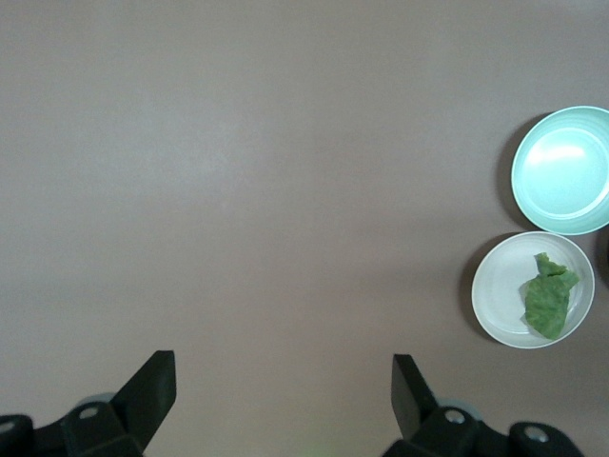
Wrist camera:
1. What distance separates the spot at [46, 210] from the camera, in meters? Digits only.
0.618
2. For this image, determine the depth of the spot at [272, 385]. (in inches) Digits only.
25.7
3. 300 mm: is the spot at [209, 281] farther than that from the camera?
Yes.
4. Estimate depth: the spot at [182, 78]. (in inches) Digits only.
23.0
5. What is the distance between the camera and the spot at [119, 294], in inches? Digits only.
25.1
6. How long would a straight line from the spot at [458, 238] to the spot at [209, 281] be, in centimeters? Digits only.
42.4
